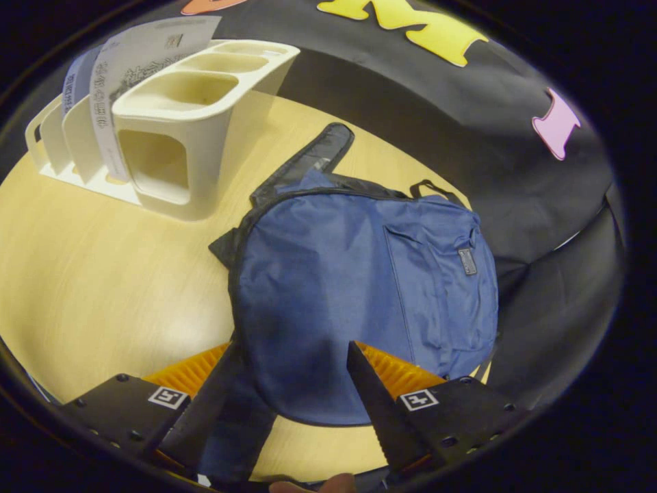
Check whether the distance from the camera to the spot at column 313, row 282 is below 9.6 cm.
No

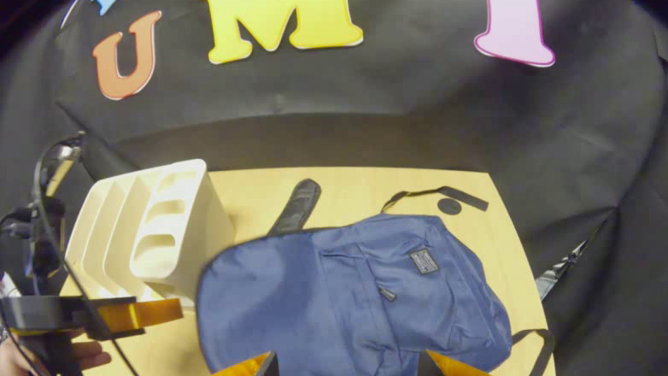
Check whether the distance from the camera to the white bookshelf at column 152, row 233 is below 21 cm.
No

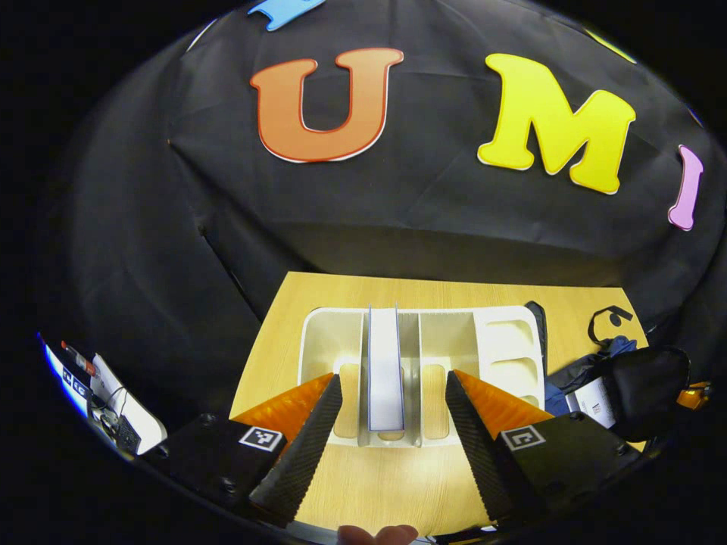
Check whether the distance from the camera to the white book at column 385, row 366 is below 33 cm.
Yes

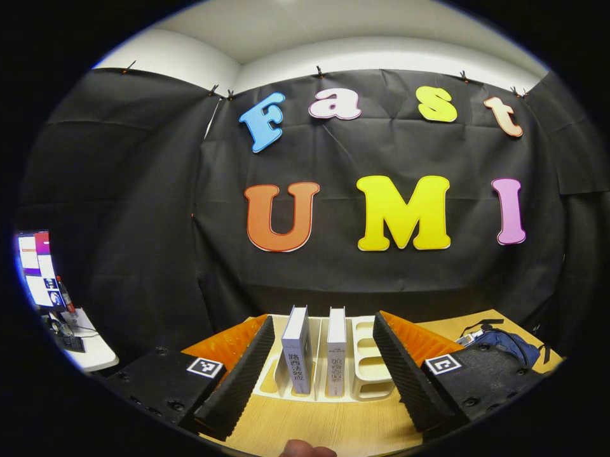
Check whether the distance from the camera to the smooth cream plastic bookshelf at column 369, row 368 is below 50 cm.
Yes

